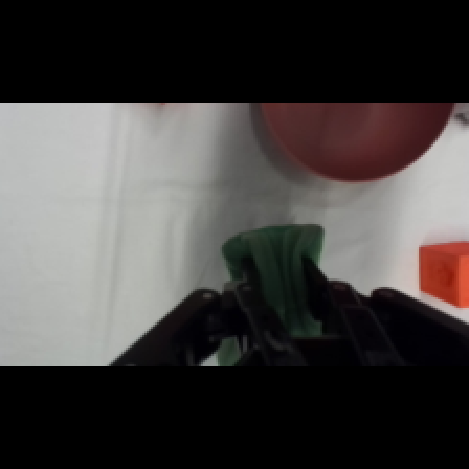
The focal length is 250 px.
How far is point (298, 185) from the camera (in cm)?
28.5
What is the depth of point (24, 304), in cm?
29.2
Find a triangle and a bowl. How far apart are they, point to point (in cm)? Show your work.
Triangle: pixel (444, 273), depth ~ 26.7 cm
Bowl: pixel (350, 139), depth ~ 27.3 cm
Difference in the image plane ~ 17.4 cm
Depth difference = 27.3 - 26.7 = 0.6 cm
Total distance = sqrt(difference in the image plane**2 + depth difference**2) = sqrt(17.4**2 + 0.6**2) = 17.4 cm
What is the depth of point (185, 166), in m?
0.277
